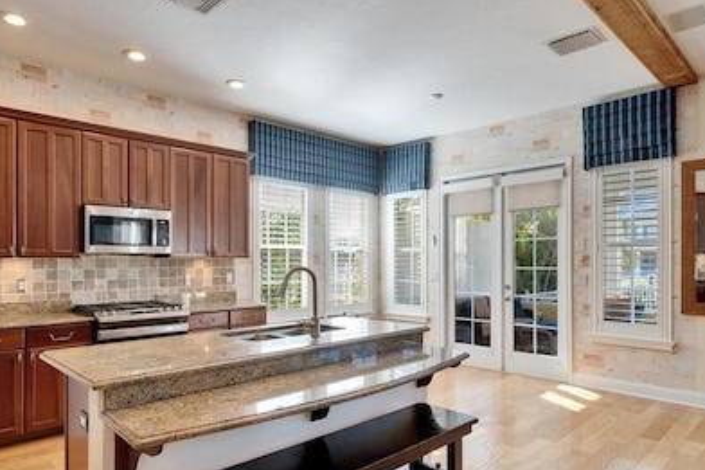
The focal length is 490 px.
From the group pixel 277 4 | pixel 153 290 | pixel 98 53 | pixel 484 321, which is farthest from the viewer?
pixel 484 321

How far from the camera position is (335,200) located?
625 cm

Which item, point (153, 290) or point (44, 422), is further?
point (153, 290)

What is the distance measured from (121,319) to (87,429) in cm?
200

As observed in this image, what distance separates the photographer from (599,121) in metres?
4.89

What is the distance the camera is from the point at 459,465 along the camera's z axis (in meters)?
2.44

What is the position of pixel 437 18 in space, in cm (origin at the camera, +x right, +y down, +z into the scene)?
(53, -136, 322)

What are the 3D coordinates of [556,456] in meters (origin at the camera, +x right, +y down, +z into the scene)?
(1.33, 1.46, 3.18)

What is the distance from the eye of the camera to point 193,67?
3.94 meters

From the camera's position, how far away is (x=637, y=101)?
4688 millimetres

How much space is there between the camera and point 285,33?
11.1 ft

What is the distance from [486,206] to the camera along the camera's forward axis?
18.9ft

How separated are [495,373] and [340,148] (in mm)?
3255

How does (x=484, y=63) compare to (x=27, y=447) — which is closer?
(x=27, y=447)

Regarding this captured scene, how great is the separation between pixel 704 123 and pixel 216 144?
176 inches

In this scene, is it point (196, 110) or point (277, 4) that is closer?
point (277, 4)

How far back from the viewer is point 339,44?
3545 mm

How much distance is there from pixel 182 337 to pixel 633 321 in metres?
4.18

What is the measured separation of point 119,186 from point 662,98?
4807 mm

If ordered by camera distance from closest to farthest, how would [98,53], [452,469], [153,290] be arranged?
1. [452,469]
2. [98,53]
3. [153,290]

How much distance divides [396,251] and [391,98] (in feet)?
8.04

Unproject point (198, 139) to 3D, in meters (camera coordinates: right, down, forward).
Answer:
(-1.56, -0.95, 4.91)

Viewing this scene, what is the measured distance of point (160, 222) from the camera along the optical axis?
4.25 meters
